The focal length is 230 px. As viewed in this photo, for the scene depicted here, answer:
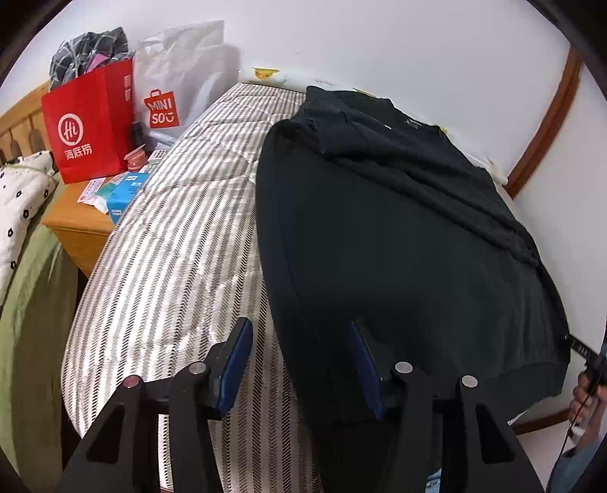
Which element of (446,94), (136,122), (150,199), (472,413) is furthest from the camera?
(446,94)

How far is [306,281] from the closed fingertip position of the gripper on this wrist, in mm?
28

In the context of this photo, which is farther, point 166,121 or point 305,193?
point 166,121

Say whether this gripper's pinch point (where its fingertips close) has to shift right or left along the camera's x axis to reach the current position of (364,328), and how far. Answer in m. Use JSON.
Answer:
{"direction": "right", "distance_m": 0.030}

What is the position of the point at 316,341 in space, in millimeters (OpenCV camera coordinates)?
(10, 44, 125)

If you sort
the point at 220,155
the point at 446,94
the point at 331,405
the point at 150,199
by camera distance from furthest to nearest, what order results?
1. the point at 446,94
2. the point at 220,155
3. the point at 150,199
4. the point at 331,405

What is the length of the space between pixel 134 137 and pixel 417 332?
0.630 m

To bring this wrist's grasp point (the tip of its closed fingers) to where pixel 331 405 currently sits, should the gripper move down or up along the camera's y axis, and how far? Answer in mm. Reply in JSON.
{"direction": "down", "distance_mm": 41}

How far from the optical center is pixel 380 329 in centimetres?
13.9

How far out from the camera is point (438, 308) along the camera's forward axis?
6.27 inches

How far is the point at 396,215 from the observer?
21.3 cm

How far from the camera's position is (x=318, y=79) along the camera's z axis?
1.386 ft

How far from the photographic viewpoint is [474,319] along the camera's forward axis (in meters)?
0.164

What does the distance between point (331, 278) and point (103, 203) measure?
1.513ft

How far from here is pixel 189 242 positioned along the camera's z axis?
0.150 metres

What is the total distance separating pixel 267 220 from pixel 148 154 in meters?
0.488

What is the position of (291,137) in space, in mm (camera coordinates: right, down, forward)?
(-9, -148, 248)

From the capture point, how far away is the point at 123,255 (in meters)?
0.130

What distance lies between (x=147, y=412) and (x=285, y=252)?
12.3 centimetres

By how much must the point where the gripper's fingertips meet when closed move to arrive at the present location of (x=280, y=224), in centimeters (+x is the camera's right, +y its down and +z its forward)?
(-1.3, -6.2, 3.6)

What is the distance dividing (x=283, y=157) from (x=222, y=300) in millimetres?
158

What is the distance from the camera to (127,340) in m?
0.102

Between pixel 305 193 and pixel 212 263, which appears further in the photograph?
pixel 305 193

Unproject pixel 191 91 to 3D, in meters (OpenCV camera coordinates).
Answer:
(-0.234, -0.370, 0.366)

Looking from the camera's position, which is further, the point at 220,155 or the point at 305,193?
the point at 220,155

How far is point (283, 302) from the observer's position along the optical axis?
13.4cm

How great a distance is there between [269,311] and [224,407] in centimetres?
7.7
